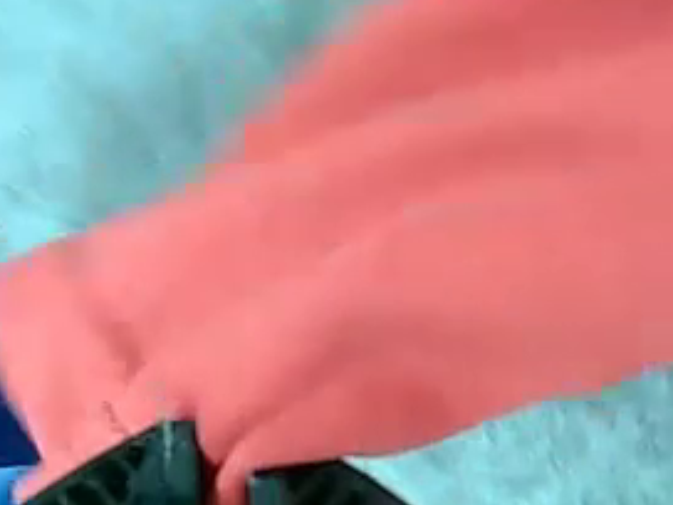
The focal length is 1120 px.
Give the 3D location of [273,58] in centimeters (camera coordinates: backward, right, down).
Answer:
(-23.8, -1.3, -4.1)

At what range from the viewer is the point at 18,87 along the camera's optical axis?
0.243 meters

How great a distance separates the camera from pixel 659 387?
0.247m

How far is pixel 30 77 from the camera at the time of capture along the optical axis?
0.242 metres

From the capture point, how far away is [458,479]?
0.254 m

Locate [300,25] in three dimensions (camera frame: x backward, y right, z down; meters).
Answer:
(-0.236, -0.008, -0.047)

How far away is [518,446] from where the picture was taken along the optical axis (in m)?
0.252

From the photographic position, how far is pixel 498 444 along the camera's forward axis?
0.828 feet

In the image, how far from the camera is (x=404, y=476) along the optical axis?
256mm

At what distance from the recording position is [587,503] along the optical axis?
0.253m

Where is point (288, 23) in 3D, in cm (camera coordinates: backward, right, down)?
(-23.6, -1.0, -4.8)

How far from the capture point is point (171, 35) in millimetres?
238
